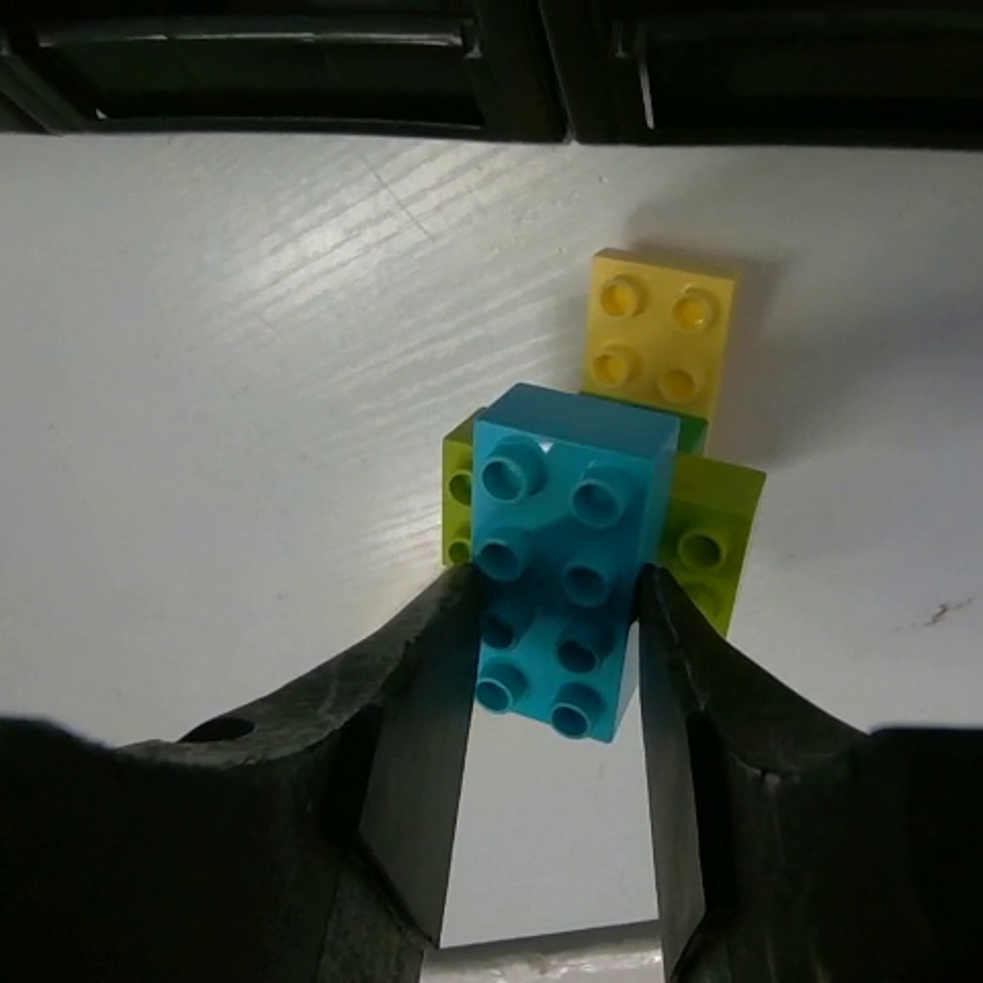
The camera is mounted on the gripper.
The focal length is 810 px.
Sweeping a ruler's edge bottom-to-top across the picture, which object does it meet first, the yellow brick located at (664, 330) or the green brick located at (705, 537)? the green brick
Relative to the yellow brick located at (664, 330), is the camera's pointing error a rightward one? no
